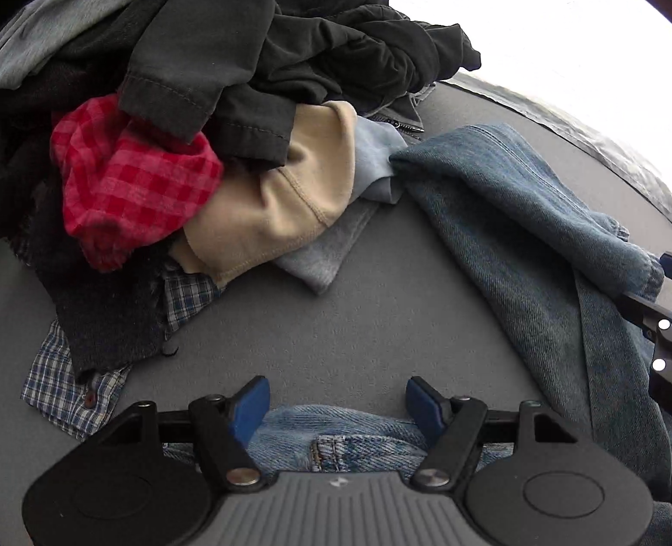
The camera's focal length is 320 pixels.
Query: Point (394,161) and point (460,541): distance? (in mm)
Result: Just about 218mm.
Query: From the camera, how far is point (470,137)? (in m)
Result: 0.206m.
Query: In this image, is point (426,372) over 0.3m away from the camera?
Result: No.
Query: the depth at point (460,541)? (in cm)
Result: Its depth is about 3.7cm.
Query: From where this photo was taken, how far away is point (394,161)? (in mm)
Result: It's 216mm away.
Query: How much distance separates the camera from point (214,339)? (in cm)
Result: That's 17.8cm.
